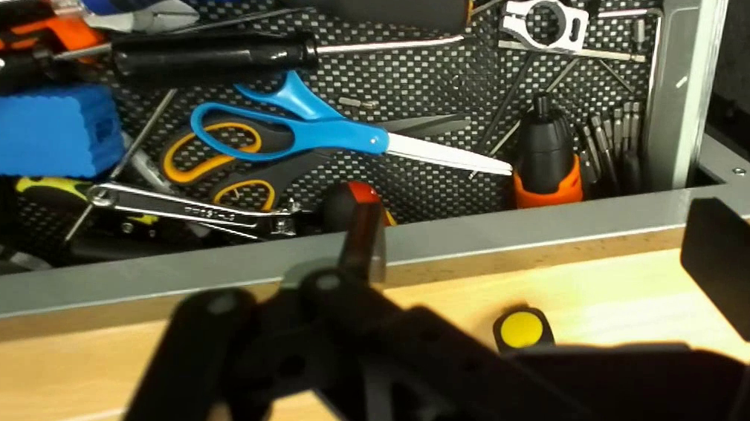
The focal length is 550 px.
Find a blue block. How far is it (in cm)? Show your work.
Position in the image: (47, 130)
Opposite edges: (45, 89), (54, 176)
Span in the image = √((54 − 45)² + (176 − 89)²) = 87 px
Actual span ≈ 5.5 cm
Depth = focal length × actual span ÷ span in the image = 550 × 5.5 ÷ 87 = 34.8 cm
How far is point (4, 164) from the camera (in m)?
0.34
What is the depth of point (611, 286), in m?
0.33
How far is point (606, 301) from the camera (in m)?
0.34
